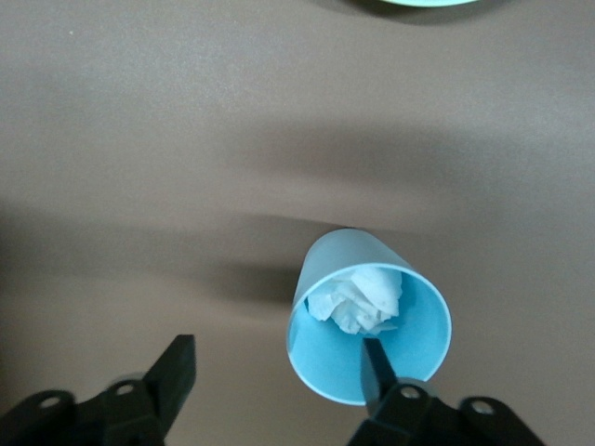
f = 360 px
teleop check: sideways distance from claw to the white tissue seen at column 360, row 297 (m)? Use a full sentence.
Lining my fingers up with the white tissue seen at column 360, row 297 takes a sideways move of 0.044 meters to the right.
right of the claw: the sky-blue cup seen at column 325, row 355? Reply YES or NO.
YES
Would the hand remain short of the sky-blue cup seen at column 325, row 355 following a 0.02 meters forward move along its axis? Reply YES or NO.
YES
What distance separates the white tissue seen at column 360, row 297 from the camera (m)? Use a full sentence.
Looking through the camera, the white tissue seen at column 360, row 297 is about 0.204 meters away.
